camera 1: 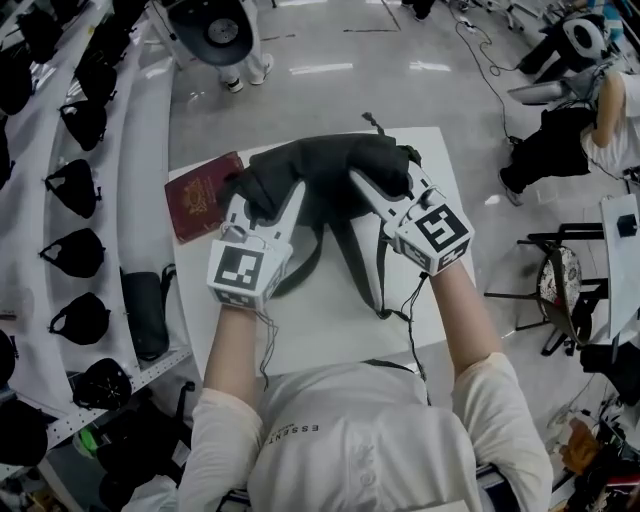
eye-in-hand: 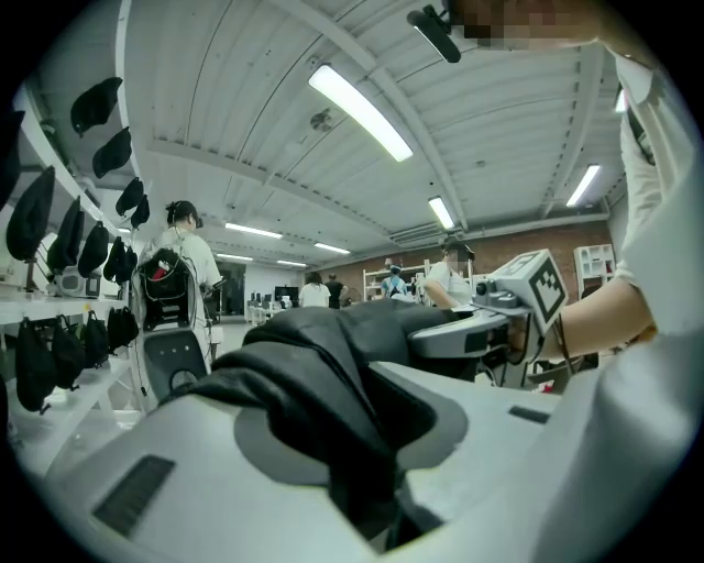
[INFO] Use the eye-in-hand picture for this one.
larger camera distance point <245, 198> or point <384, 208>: point <384, 208>
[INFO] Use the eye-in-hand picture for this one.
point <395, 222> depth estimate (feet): 12.6
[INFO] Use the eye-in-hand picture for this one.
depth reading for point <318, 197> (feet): 8.7
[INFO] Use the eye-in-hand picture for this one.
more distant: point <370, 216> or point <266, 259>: point <266, 259>
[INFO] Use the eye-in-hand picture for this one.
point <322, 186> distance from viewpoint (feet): 8.1
